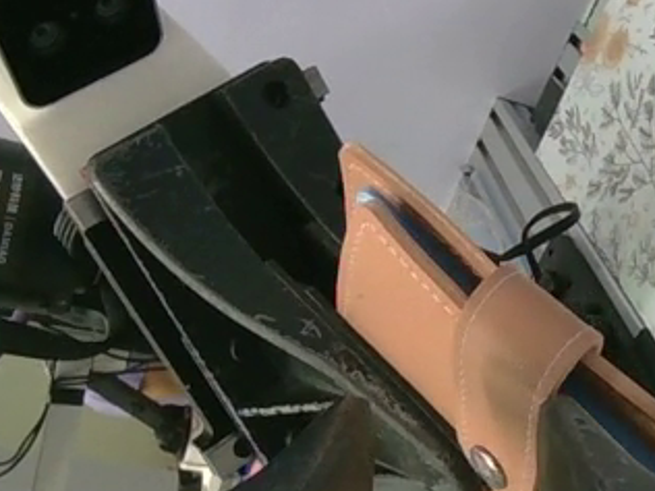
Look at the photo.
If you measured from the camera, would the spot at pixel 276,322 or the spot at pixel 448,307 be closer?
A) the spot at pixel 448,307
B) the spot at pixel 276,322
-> A) the spot at pixel 448,307
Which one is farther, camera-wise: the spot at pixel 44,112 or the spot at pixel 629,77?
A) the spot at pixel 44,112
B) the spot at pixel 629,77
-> B) the spot at pixel 629,77
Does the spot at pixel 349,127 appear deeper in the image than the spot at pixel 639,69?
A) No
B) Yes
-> B) Yes
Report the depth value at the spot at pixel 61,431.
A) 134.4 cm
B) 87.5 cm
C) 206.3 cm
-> B) 87.5 cm
